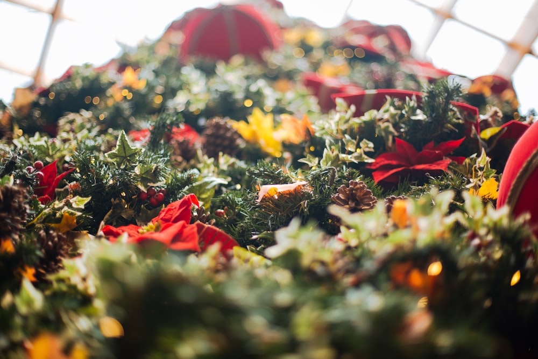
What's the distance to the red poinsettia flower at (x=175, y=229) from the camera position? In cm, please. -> 67.6
